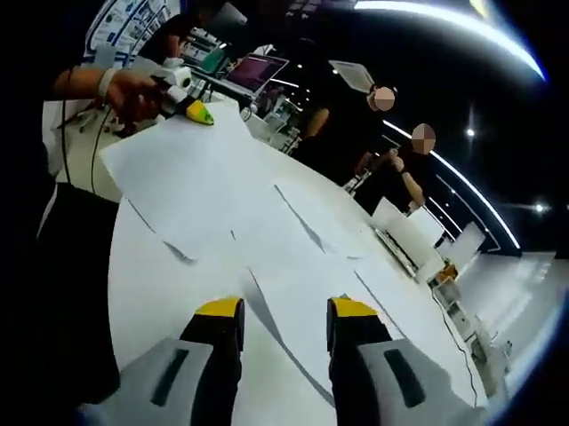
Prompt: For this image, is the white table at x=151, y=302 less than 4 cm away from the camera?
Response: no

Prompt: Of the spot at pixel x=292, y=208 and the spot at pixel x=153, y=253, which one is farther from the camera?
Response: the spot at pixel x=292, y=208

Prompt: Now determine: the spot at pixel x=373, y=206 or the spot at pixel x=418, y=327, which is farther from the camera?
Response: the spot at pixel x=373, y=206

